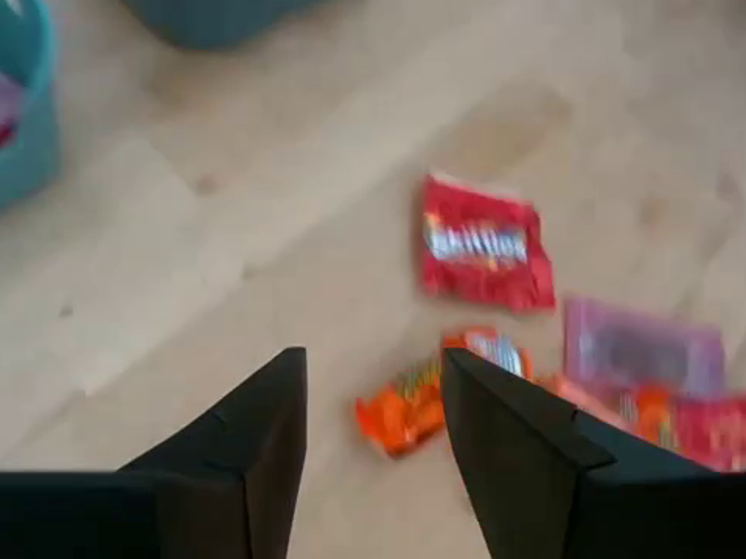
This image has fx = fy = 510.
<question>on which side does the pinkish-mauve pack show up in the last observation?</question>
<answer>Right.</answer>
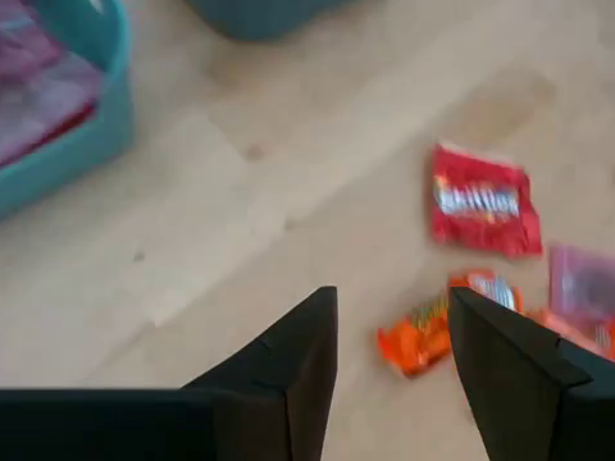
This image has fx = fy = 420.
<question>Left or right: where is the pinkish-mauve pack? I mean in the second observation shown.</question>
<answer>Right.</answer>
